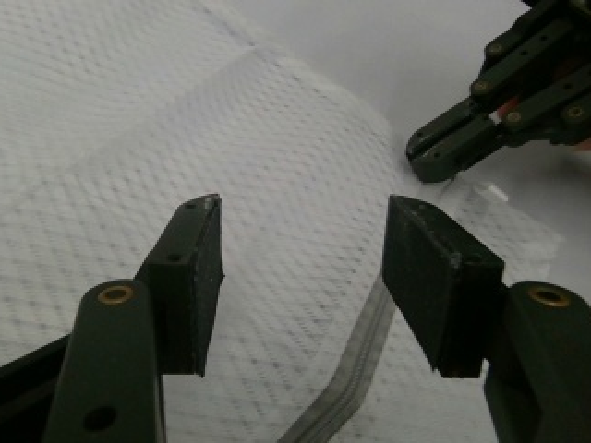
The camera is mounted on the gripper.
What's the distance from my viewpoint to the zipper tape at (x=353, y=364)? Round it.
About 17 cm
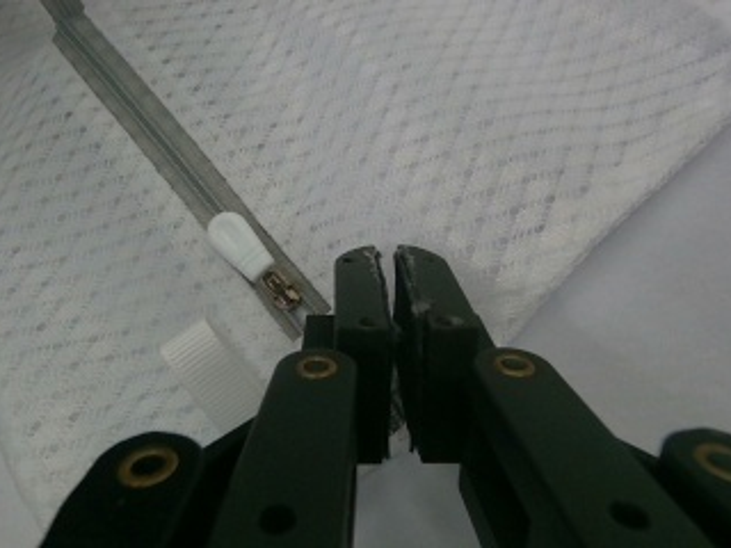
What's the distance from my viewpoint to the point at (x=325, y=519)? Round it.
About 5 cm
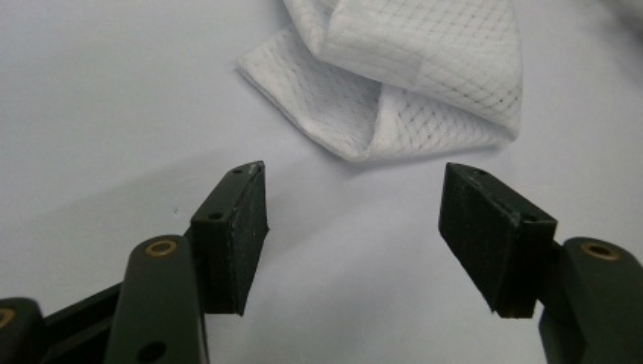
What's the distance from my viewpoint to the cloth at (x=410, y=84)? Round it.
About 15 cm
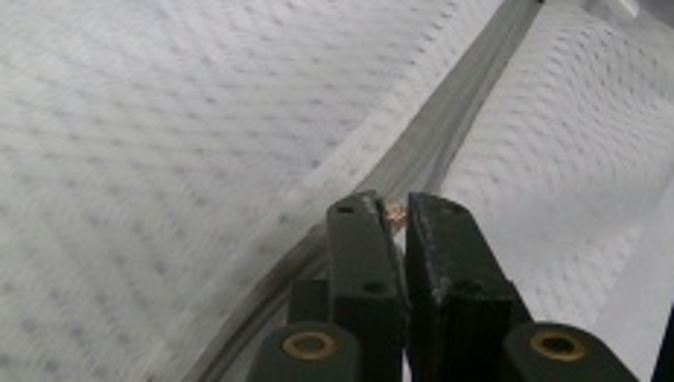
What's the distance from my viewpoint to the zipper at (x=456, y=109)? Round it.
About 18 cm
